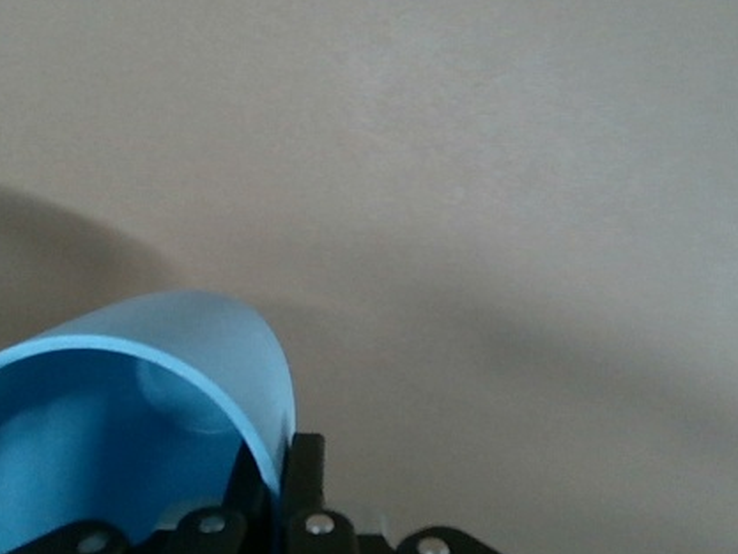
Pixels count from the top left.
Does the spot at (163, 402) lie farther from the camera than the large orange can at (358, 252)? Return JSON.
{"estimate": null}
